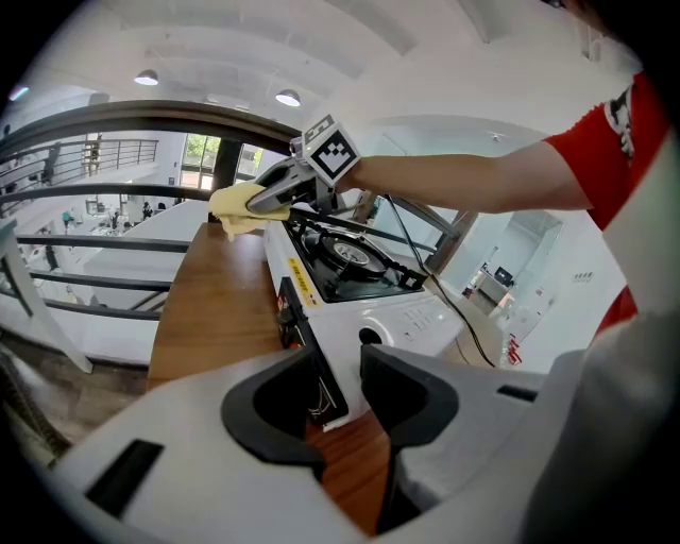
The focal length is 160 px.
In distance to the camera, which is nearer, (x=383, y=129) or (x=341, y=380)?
(x=341, y=380)

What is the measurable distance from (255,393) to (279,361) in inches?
1.12

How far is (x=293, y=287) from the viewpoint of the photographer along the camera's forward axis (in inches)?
6.08

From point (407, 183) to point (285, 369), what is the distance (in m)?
0.267

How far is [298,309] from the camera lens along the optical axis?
13.5 cm

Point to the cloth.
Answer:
(239, 200)

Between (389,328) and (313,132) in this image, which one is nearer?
(389,328)

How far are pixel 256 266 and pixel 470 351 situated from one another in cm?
52.2

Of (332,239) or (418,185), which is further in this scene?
(332,239)

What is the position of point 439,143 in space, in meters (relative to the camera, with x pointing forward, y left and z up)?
(2.783, -2.337, 2.892)

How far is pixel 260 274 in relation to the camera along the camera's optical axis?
262mm

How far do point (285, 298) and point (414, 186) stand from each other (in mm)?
235

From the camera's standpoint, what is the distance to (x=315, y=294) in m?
0.154

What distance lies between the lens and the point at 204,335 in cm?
14.1

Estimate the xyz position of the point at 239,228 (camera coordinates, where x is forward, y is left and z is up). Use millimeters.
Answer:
(245, 168, 68)

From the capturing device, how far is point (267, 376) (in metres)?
0.066

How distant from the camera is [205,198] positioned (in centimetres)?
35.8

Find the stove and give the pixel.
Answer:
(350,261)

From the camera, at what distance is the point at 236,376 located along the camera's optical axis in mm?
62
